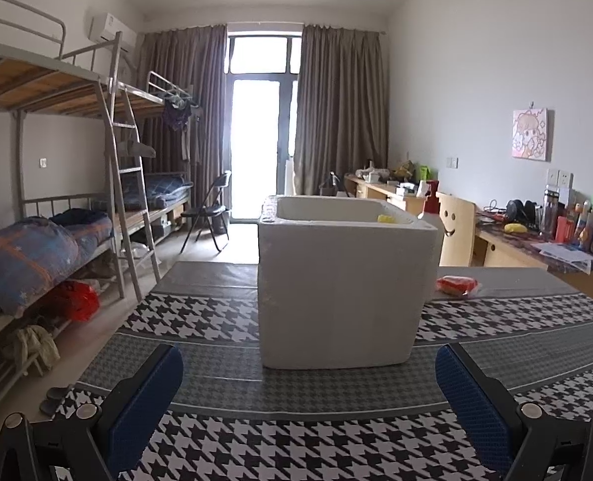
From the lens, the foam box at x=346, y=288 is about 28.1 centimeters away.
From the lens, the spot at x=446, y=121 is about 224.4 centimeters away.
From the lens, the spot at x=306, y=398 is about 26.6 centimeters away.
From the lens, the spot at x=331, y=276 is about 27.6 centimeters away.
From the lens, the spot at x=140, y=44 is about 313.7 centimeters away.
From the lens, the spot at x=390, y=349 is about 30.8 centimeters away.
